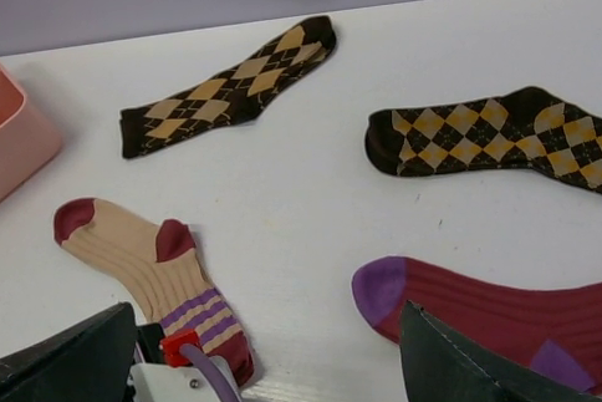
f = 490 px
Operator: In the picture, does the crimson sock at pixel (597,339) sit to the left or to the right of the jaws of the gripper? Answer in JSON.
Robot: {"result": "right"}
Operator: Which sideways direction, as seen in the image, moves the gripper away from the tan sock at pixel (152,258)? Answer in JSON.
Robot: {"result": "right"}
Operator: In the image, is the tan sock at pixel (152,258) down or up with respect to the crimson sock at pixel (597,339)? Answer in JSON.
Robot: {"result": "up"}
